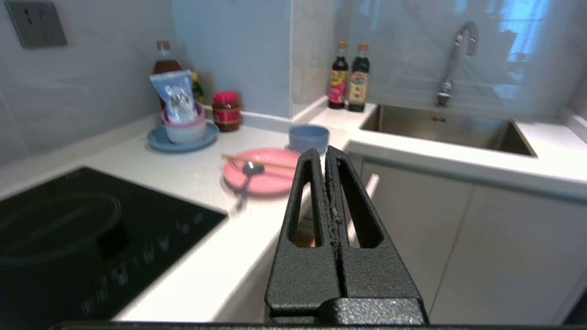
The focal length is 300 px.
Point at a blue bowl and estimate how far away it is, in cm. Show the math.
Pixel: (308, 135)
Opposite edges: (289, 138), (328, 139)
Size in the image = √((328 − 289)² + (139 − 138)²) = 39 px
True size ≈ 10.3 cm
Distance = focal length × true size / size in the image = 300 × 10.3 / 39 = 79.2 cm
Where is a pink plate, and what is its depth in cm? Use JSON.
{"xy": [269, 184], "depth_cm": 65.0}
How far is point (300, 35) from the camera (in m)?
0.841
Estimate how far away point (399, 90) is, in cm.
131.0
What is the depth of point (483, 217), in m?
0.853
